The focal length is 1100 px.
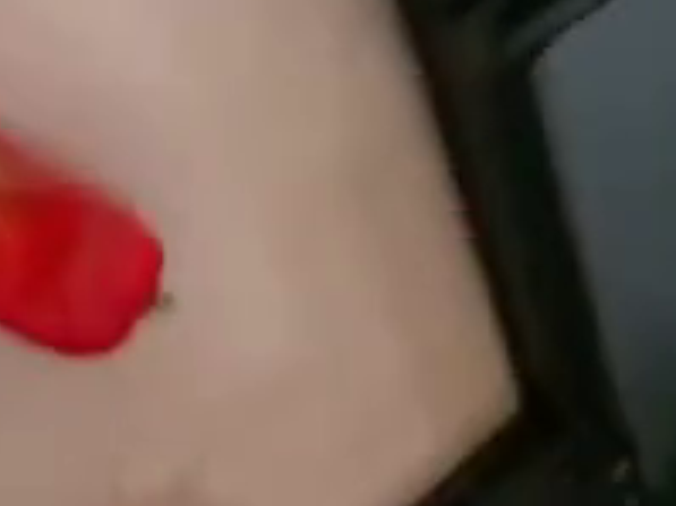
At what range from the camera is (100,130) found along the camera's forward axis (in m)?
0.24

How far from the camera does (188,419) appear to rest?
0.28 m

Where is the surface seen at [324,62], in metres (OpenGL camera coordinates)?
(-0.005, 0.044, -0.273)

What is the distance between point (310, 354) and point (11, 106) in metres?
0.12

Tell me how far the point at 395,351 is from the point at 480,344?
36mm

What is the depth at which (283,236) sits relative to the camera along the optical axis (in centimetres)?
28.4

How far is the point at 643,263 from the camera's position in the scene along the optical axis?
15.65 inches

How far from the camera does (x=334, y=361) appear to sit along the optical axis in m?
0.31

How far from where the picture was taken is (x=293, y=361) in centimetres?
30.3

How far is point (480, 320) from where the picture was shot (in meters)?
0.35

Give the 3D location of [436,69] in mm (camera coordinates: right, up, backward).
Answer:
(22, 44, -292)

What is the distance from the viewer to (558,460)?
39.3 cm

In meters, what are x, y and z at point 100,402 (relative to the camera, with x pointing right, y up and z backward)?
(-0.057, -0.036, -0.262)

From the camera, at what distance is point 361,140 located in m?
0.29
